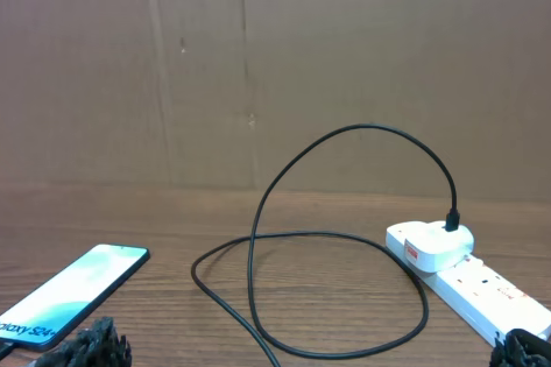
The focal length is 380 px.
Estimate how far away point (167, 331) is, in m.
0.35
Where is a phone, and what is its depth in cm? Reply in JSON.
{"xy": [39, 320], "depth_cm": 35.0}
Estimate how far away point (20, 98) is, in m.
0.63
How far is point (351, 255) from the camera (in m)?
0.47
